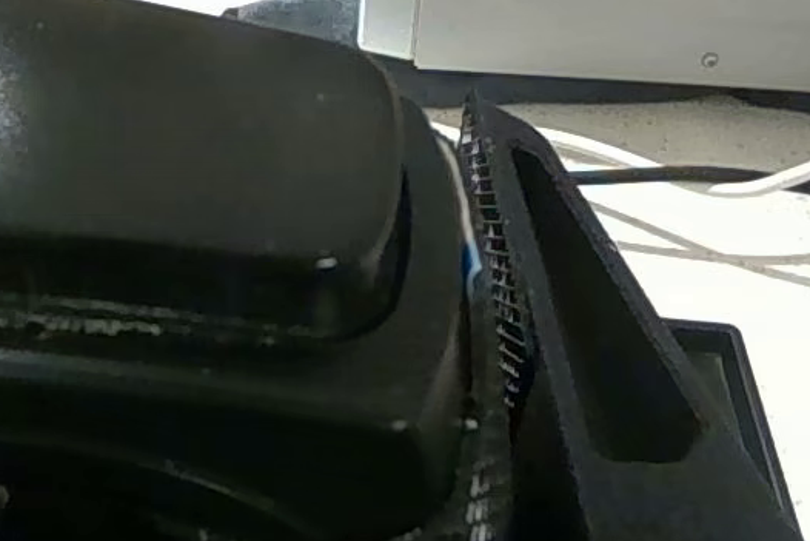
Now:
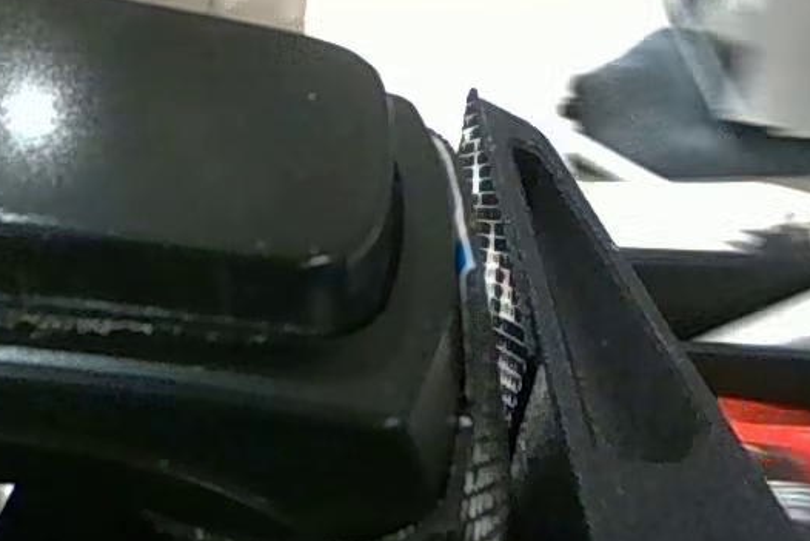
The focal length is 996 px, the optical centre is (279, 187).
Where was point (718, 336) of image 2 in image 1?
hidden
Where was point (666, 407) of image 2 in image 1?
on the gripper
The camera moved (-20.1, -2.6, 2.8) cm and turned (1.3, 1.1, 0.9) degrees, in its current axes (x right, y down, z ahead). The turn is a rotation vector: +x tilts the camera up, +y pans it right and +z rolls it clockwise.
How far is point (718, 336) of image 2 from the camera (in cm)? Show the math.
Same point in image 1: hidden, so can't triangulate
Depth ≈ 34.1 cm
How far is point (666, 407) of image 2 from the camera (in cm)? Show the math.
Same point in image 1: it moves with the camera, so can't triangulate
Depth ≈ 7.4 cm
